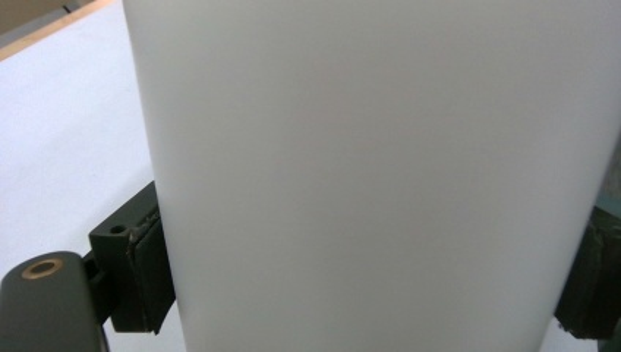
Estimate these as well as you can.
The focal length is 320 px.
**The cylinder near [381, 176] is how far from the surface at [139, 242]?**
I'd say 2.1in.

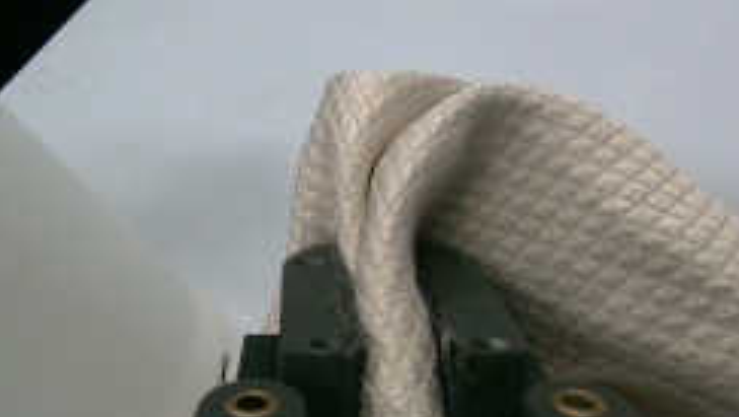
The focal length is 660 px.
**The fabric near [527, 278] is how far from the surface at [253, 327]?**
I'd say 4.4in.

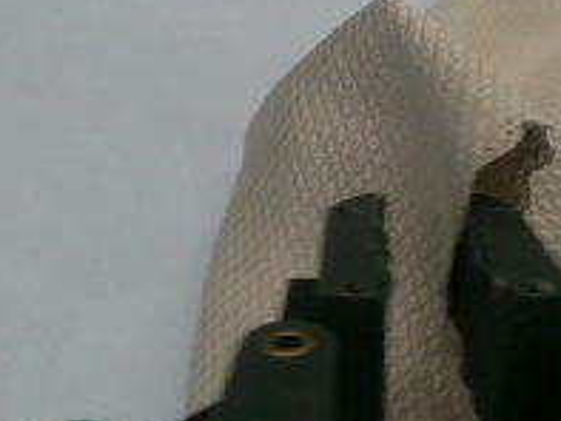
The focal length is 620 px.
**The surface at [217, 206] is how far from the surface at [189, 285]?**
I'd say 1.0in.

